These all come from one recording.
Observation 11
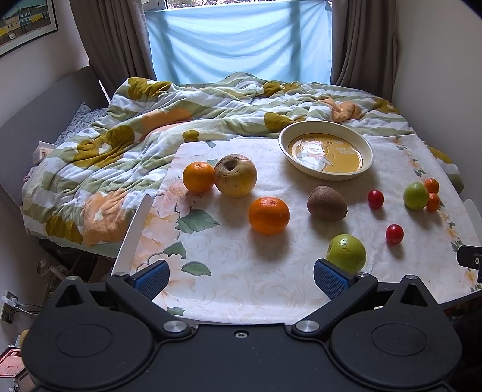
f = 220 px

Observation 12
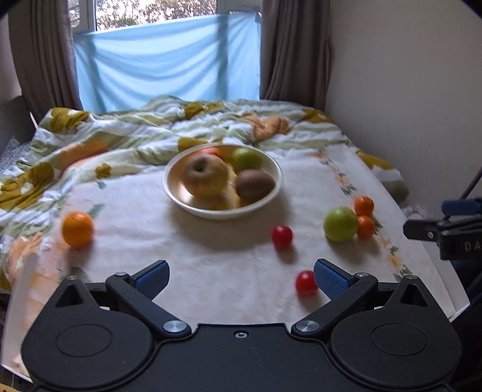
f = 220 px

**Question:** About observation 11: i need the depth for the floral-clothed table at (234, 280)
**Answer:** 11 inches

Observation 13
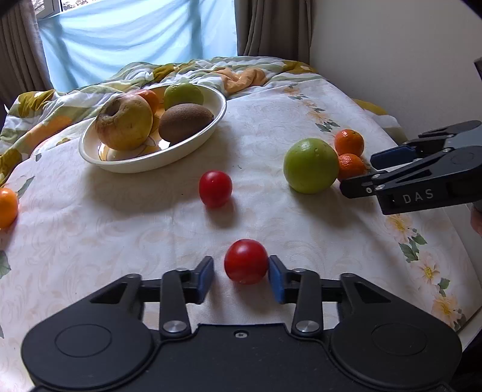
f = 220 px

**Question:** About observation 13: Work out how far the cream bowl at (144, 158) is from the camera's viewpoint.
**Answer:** 7 inches

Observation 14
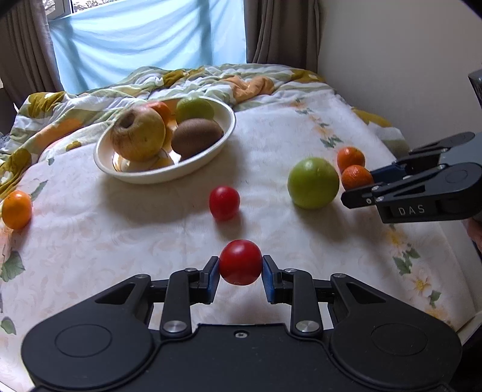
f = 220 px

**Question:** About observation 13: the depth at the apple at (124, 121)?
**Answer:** 8 inches

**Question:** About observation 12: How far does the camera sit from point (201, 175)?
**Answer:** 12 inches

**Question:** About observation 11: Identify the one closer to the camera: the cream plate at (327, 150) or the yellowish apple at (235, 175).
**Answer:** The yellowish apple

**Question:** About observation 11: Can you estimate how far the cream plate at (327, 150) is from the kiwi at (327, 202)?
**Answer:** 7 inches

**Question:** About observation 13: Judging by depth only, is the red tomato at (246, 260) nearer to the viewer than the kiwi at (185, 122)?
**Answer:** Yep

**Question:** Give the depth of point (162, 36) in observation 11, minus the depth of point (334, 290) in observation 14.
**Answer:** 42 inches

